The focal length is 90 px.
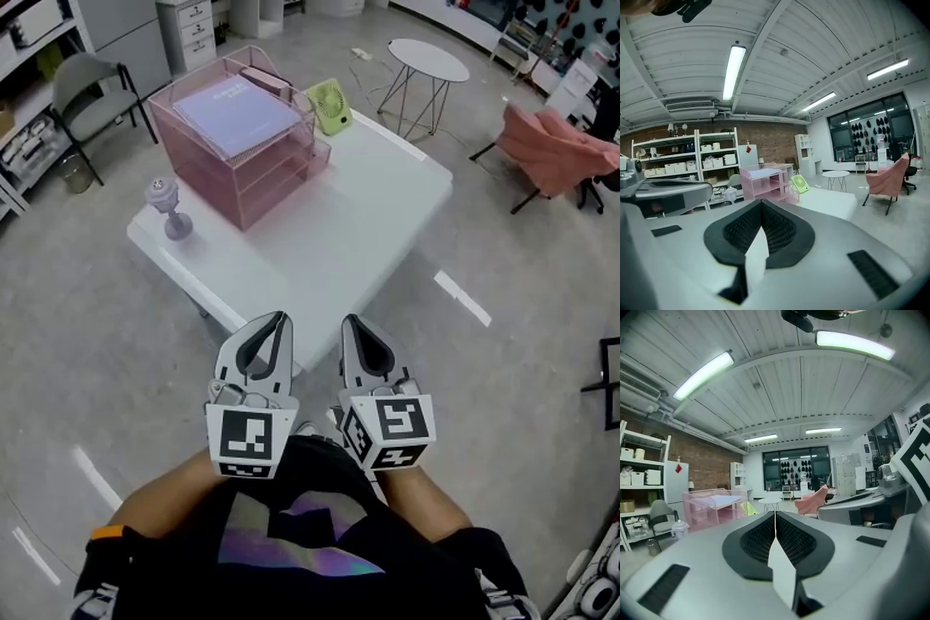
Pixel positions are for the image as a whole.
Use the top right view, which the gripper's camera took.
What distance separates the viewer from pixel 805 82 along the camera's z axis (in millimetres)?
2054

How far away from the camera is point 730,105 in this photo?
2.462 m

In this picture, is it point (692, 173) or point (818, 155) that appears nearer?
point (692, 173)

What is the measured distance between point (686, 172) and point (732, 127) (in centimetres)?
196.8

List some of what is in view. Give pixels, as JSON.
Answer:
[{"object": "pink organizer", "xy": [764, 183]}]

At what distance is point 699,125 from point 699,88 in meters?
1.250

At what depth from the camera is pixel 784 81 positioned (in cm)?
197.1

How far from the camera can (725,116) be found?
7.912 ft

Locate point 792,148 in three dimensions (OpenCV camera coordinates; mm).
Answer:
(792, -289, 4184)

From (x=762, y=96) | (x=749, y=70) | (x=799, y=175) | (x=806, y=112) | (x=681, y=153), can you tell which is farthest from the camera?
(x=806, y=112)

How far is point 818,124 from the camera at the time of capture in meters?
4.328

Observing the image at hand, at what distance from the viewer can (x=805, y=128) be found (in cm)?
485.5

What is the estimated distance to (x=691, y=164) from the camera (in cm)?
164.3

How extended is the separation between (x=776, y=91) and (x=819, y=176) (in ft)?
11.730

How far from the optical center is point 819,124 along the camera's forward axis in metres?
4.309

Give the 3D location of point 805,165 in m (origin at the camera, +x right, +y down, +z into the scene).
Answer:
(1.335, 0.458, 3.939)

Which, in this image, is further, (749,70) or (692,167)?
(692,167)

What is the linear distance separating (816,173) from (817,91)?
3545 millimetres
